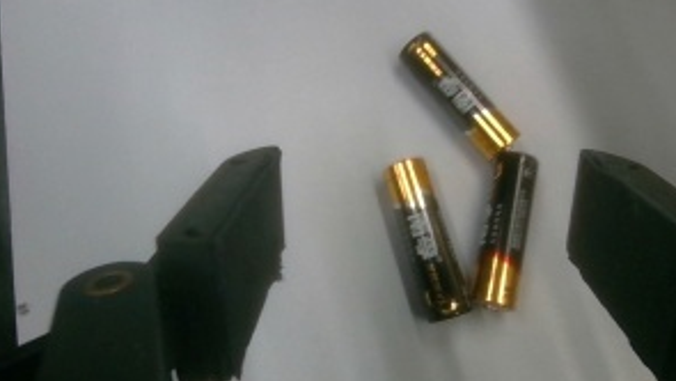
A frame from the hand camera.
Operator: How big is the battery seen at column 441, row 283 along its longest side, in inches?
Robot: 1.9 inches.
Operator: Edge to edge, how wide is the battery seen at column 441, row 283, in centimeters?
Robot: 1.1 centimeters.
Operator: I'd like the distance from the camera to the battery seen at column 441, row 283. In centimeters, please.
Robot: 14.2 centimeters.
